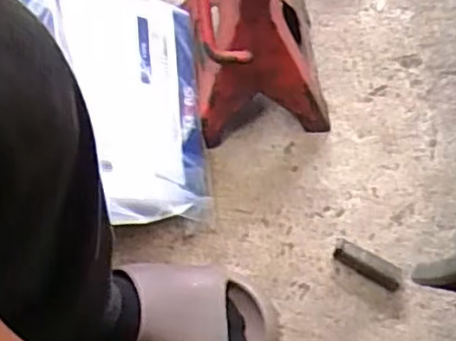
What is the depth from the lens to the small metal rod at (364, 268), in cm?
71.2
